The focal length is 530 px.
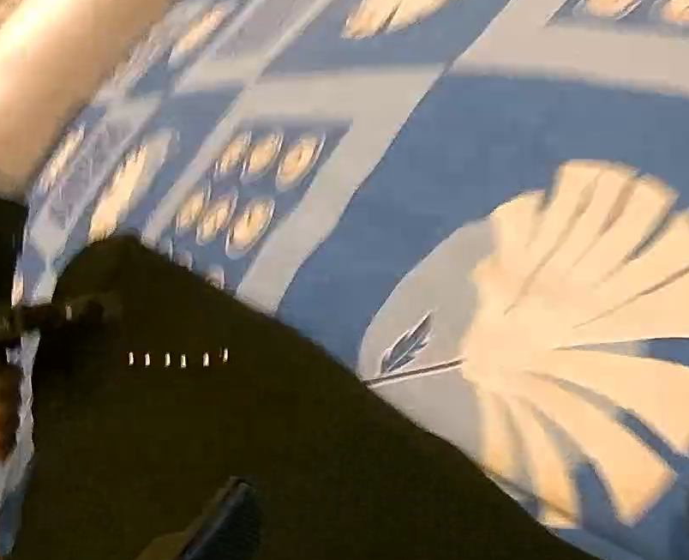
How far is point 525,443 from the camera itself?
0.148m

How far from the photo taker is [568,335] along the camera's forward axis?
158 mm

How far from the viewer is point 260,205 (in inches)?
12.42

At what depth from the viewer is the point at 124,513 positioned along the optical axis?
21.7 centimetres

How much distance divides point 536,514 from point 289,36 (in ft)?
1.493

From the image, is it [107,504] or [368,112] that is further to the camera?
[368,112]

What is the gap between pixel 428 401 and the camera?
177 millimetres

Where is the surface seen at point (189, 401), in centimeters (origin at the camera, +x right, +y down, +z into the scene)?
(-7.3, 5.3, 23.0)

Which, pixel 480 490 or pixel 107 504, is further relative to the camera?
pixel 107 504

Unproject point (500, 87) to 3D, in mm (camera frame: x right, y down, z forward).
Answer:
(73, -99, 245)

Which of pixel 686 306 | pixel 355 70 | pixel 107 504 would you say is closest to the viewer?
pixel 686 306

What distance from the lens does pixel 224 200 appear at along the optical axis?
351mm

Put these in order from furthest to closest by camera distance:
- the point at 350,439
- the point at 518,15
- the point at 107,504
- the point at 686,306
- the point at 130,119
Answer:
the point at 130,119 → the point at 518,15 → the point at 107,504 → the point at 350,439 → the point at 686,306

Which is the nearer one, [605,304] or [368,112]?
[605,304]

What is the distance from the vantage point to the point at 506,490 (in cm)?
14.5

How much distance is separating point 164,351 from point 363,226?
0.398 ft

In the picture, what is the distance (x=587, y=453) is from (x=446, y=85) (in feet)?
0.684

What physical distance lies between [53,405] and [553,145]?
1.058ft

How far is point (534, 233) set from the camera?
0.187 meters

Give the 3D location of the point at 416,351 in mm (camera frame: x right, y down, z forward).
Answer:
(26, 26, 190)

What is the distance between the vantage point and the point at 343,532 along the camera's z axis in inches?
5.86

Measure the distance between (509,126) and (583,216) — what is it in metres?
0.068

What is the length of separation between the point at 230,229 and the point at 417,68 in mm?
148
